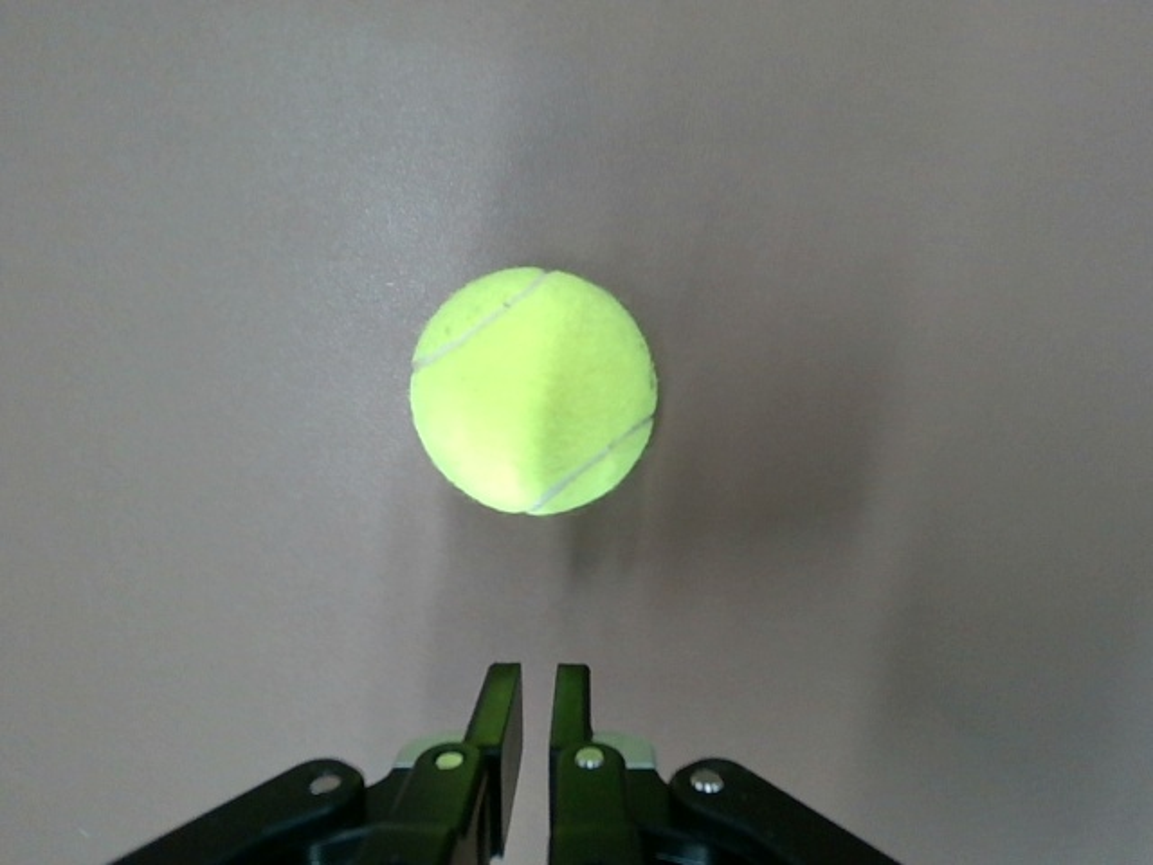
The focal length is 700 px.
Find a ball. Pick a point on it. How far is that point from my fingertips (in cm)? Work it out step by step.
Where the fingertips would meet: pixel (538, 704), depth ≈ 16.4 cm
Ball: pixel (535, 390), depth ≈ 17.4 cm
Forward = object depth - fingertip depth = 17.4 - 16.4 = 1.0 cm
Right of the fingertips ≈ -0.1 cm
Down from the fingertips ≈ -7.5 cm
Straight-line distance = √(forward² + right² + down²) = √(1.0² + (-0.1)² + (-7.5)²) = 7.6 cm
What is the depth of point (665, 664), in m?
0.23
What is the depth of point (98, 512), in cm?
21.5
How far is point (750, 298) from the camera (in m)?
0.22
